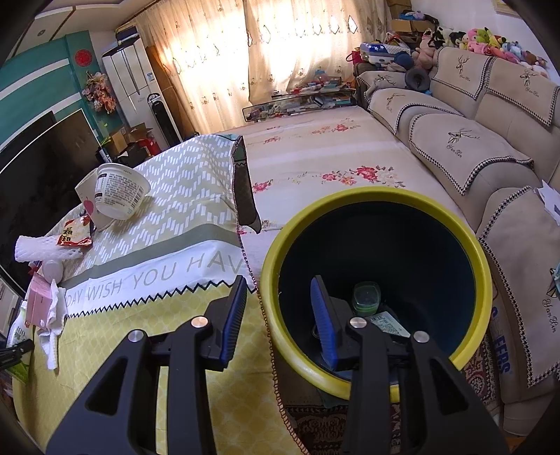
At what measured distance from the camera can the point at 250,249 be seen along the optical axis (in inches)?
33.74

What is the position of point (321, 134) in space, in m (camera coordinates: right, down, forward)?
(0.334, -0.729, 1.524)

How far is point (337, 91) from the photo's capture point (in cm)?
190.5

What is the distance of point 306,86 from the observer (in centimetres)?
207.7

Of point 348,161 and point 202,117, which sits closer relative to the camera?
point 348,161

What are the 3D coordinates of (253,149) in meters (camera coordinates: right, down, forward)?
(-0.191, -0.619, 1.597)

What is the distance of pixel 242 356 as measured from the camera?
117mm

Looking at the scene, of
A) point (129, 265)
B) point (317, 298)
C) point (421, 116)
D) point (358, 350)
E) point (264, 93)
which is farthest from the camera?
point (264, 93)

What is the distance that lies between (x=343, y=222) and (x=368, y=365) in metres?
0.221

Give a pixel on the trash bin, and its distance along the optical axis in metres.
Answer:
(350,198), 0.249 metres

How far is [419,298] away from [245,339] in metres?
0.255

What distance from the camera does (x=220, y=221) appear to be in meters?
0.211

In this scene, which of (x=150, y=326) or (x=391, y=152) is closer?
(x=150, y=326)

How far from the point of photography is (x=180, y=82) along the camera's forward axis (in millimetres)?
2030

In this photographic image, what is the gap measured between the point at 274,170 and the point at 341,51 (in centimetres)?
196.0

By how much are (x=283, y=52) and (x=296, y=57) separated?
16.9cm

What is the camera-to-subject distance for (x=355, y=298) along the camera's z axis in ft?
1.090

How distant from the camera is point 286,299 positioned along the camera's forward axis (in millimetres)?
211
